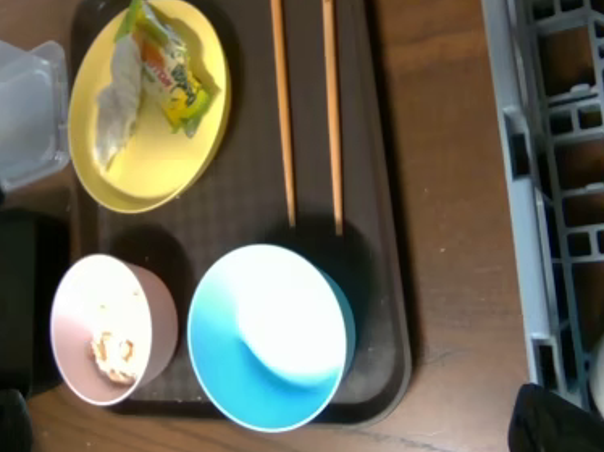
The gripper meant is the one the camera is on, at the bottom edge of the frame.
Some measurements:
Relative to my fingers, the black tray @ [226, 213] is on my left.
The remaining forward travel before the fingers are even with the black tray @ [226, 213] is 31.4 centimeters.
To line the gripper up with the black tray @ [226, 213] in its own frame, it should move 2.8 centimeters to the left and 8.1 centimeters down.
